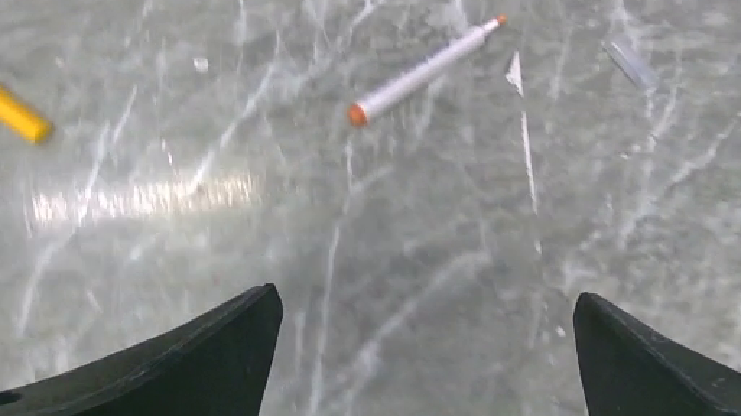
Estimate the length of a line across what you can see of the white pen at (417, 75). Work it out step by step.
Physical size ≈ 11.1 cm
Edge pixels: (350, 120), (504, 17)
Size in the image = sqrt((504 - 350)^2 + (120 - 17)^2) = 185 px
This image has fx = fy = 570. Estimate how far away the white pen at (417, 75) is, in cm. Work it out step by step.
Distance = focal length * physical size / size in the image = 570 * 11.1 / 185 = 34.2 cm
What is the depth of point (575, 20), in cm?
35.6
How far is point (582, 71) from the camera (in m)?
0.358
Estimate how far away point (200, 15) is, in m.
0.291
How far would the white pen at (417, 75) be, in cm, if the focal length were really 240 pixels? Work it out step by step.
Distance = focal length * physical size / size in the image = 240 * 11.1 / 185 = 14.4 cm
